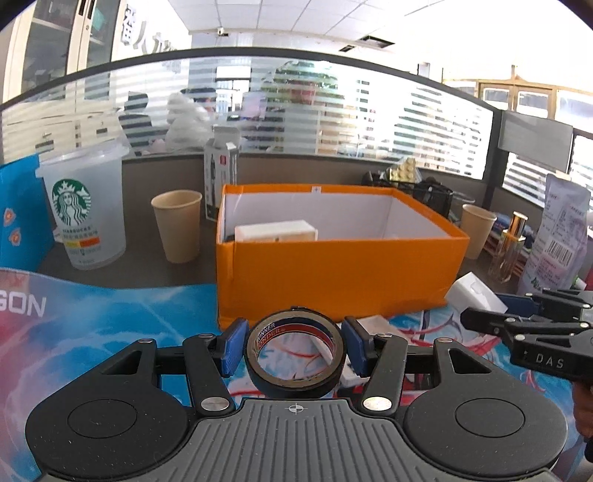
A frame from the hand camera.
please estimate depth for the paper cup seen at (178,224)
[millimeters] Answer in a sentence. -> Relative to the camera, the paper cup seen at (178,224) sits at a depth of 352 millimeters.
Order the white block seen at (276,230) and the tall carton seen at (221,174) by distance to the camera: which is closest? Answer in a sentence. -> Checking the white block seen at (276,230) against the tall carton seen at (221,174), the one with less depth is the white block.
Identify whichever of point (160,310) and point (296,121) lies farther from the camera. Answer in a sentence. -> In this photo, of point (160,310) and point (296,121), the more distant one is point (296,121).
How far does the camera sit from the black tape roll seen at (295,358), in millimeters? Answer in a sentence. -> From the lens, the black tape roll seen at (295,358) is about 251 millimeters away.
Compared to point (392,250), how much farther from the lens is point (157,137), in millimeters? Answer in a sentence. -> Relative to the camera, point (157,137) is deeper than point (392,250) by 201 millimeters.
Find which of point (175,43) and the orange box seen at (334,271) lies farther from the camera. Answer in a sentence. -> For point (175,43) versus the orange box seen at (334,271), the deeper object is point (175,43).
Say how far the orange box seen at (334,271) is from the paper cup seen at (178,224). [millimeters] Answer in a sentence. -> The estimated distance from the paper cup seen at (178,224) to the orange box seen at (334,271) is 225 millimeters.
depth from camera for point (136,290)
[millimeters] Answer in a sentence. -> Looking through the camera, point (136,290) is about 312 millimeters away.
